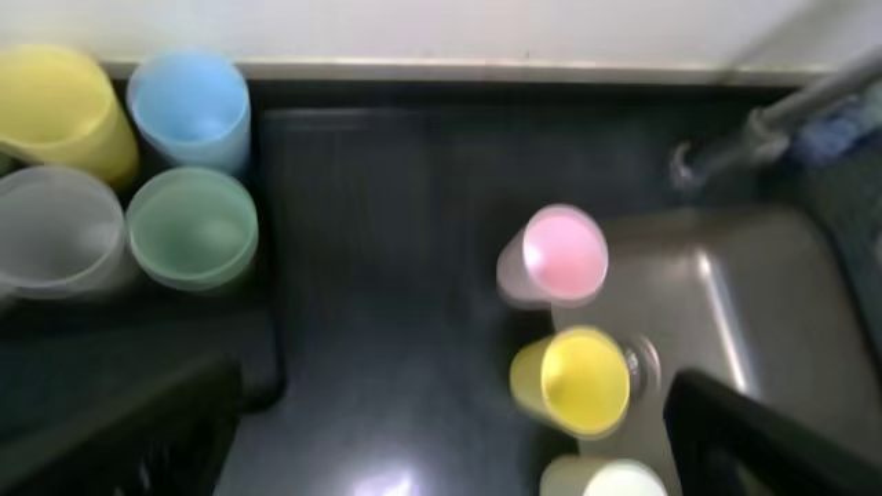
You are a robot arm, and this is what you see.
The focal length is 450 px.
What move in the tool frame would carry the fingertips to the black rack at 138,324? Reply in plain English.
The fingertips will meet the black rack at 138,324 after a gripper-frame move of 9.2 inches to the left, 4.9 inches down and 7.4 inches forward.
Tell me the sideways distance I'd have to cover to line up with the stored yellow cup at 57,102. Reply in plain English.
Measured sideways from the fingers, the position of the stored yellow cup at 57,102 is 10.2 inches to the left.
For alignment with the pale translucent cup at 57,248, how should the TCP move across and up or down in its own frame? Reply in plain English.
The in-plane displacement from the gripper axis to the pale translucent cup at 57,248 amounts to 9.9 inches to the left and 2.1 inches down.
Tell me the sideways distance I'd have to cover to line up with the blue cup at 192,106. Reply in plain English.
Measured sideways from the fingers, the position of the blue cup at 192,106 is 7.6 inches to the left.
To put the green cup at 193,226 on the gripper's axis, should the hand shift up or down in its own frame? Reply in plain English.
In the end effector's frame, the vertical direction toward the green cup at 193,226 is down.
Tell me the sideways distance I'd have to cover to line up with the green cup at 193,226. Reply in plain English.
Measured sideways from the fingers, the position of the green cup at 193,226 is 7.4 inches to the left.
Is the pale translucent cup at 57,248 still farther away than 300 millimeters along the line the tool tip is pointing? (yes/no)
No
